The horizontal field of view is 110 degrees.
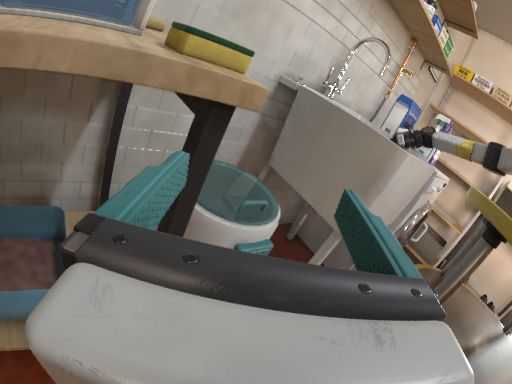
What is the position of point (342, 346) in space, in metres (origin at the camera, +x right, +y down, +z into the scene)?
(0.019, 0.034, 0.049)

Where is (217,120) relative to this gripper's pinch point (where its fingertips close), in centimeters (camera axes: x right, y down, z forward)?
(-5.1, -7.8, 11.2)

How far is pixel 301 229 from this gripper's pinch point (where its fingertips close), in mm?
1552

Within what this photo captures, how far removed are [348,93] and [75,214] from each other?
1.376 m

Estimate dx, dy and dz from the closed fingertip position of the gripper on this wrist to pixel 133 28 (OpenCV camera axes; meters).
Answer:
(-0.161, -0.203, 0.083)

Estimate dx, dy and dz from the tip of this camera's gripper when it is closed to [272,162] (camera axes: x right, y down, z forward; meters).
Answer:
(0.059, -0.113, 0.868)

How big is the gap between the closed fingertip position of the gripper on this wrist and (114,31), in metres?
0.259

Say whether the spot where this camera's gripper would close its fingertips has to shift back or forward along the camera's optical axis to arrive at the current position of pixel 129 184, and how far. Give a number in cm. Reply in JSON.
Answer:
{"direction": "back", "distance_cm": 6.9}

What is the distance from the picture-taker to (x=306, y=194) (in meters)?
0.929

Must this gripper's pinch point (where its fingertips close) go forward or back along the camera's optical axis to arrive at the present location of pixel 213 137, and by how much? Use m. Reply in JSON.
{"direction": "forward", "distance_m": 0.124}

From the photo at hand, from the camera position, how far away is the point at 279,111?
1.128m

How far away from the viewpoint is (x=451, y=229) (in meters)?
2.100

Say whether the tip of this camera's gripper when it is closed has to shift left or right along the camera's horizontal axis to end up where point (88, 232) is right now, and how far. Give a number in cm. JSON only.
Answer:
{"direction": "left", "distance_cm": 6.4}

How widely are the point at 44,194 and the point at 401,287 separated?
1.036 m

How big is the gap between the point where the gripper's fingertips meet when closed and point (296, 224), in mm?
1431

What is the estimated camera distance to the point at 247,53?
0.285m

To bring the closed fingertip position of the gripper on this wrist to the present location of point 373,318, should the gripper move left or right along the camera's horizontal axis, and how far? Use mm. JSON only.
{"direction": "right", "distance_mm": 25}

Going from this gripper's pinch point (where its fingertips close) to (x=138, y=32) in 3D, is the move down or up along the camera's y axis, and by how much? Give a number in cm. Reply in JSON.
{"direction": "up", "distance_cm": 19.9}

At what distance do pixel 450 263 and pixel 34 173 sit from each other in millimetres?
1263

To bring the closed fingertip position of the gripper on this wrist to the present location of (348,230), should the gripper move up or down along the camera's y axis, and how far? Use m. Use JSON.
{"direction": "down", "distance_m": 0.028}
